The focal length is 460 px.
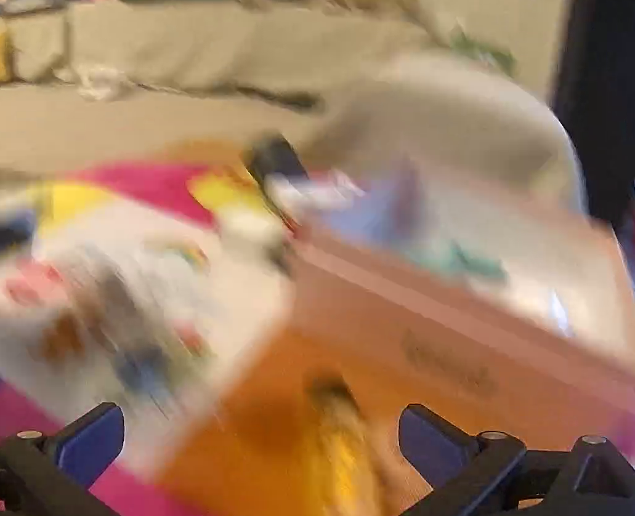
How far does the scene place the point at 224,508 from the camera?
16.6 centimetres

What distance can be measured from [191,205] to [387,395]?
247 millimetres

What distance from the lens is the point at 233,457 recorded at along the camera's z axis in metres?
0.189

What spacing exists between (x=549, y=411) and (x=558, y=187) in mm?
322

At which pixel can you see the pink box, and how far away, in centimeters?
(467, 315), 22.3 centimeters

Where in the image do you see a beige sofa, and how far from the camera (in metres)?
(67, 118), 0.863 metres

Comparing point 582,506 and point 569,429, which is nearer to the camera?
point 582,506

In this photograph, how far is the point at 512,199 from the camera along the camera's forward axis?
1.216 ft

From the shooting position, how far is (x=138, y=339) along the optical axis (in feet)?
0.795

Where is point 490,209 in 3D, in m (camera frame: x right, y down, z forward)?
(0.152, -0.045, 0.381)

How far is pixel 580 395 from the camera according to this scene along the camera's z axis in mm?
199

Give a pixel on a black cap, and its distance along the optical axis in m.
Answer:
[331, 388], 0.219 m

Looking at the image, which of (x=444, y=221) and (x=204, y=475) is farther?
(x=444, y=221)

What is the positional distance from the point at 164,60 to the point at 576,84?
1.027 m

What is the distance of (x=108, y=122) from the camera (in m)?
0.839

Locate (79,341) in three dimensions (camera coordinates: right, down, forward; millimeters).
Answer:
(-133, 45, 231)

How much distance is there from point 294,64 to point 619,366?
3.472ft

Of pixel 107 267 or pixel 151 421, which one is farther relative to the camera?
pixel 107 267

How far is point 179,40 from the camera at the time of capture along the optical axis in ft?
3.699

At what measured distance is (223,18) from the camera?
3.538ft
